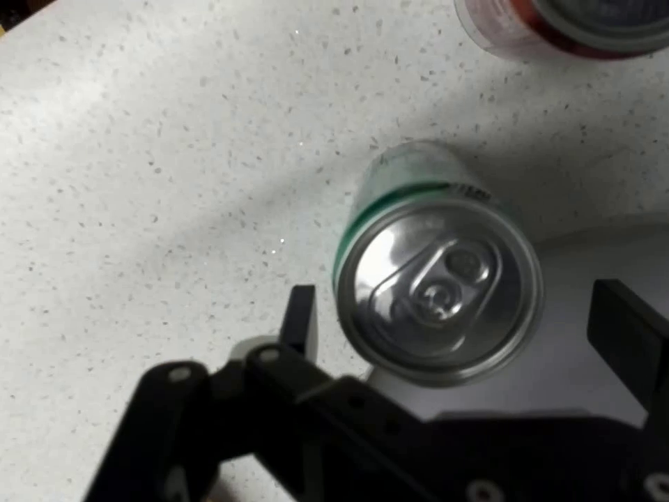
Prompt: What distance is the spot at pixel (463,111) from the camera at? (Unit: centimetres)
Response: 21.4

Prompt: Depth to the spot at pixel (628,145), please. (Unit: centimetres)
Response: 21.1

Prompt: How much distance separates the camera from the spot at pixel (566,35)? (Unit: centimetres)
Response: 11.4

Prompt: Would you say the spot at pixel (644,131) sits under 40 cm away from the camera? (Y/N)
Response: Y

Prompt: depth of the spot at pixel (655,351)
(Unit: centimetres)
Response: 12.3

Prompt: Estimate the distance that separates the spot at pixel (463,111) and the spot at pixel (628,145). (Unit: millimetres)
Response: 71

